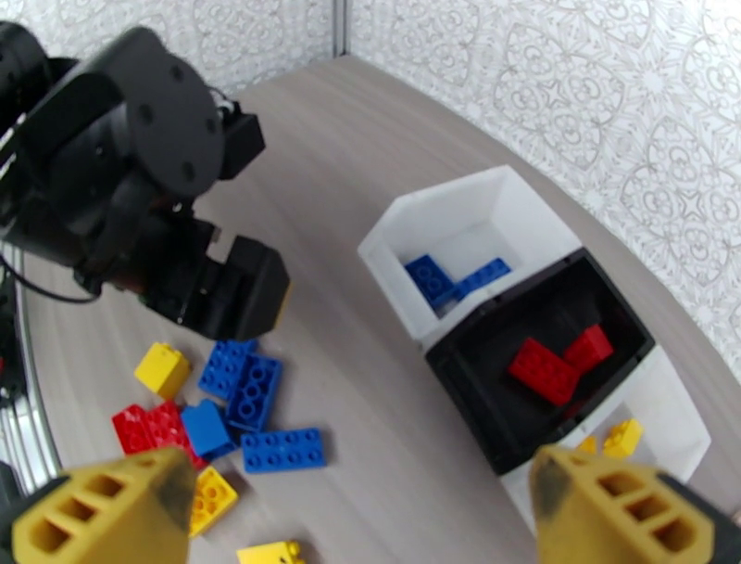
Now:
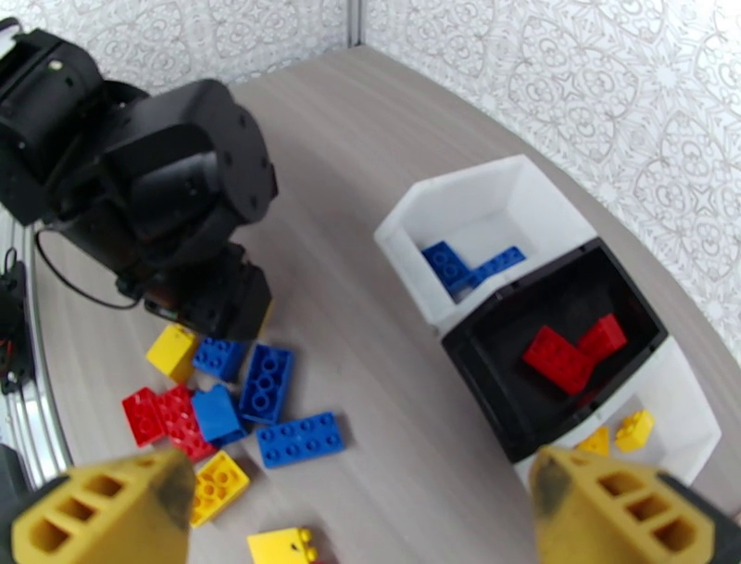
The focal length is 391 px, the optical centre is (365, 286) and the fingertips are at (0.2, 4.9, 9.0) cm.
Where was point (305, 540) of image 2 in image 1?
[294, 553]
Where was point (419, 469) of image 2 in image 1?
[404, 483]
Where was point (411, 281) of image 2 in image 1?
[395, 296]
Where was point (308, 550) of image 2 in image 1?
[297, 563]
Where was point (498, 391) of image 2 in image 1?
[483, 405]
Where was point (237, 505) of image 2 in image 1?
[227, 519]
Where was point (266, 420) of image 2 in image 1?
[251, 428]
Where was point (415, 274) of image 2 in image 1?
[398, 288]
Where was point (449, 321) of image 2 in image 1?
[433, 336]
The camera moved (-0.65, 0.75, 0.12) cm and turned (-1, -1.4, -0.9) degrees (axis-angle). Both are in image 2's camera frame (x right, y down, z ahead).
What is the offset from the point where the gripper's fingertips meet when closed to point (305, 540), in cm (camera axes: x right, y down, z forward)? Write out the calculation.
In image 1: (294, 553)
Lens distortion: small
Without the rotation = (294, 553) rotated by (1, 1.4, 0.9) degrees = (301, 541)
Disparity in x = 301 - 305 = -4 px, too small to triangulate
Depth ≈ 22.8 cm
Right of the camera ≈ -4.3 cm
Down from the camera ≈ 18.1 cm
Offset = (right, down, depth) - fingertips = (-4.3, 18.1, 22.8) - (0.2, 4.9, 9.0) = (-4.5, 13.2, 13.8) cm
Would the fingertips close on that exact spot? no
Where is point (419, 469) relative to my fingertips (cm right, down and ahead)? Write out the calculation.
In image 1: (404, 483)
Lens distortion: small
Without the rotation = (404, 483) rotated by (1, 1.4, 0.9) degrees = (410, 476)
Disparity in x = 410 - 419 = -9 px, too small to triangulate
Depth ≈ 28.2 cm
Right of the camera ≈ 4.2 cm
Down from the camera ≈ 14.6 cm
Offset = (right, down, depth) - fingertips = (4.2, 14.6, 28.2) - (0.2, 4.9, 9.0) = (4.0, 9.7, 19.2) cm
Would the fingertips close on that exact spot? no
